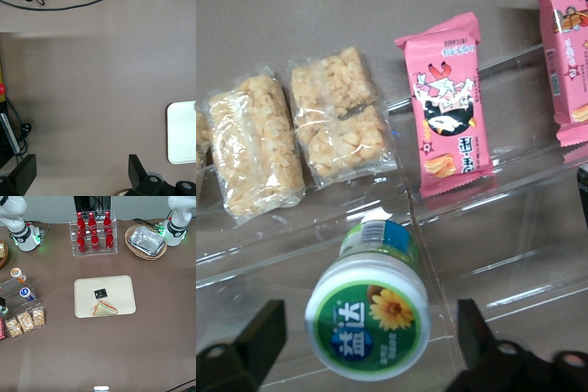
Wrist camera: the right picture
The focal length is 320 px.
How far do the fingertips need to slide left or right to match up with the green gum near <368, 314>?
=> 0.1 centimetres left.
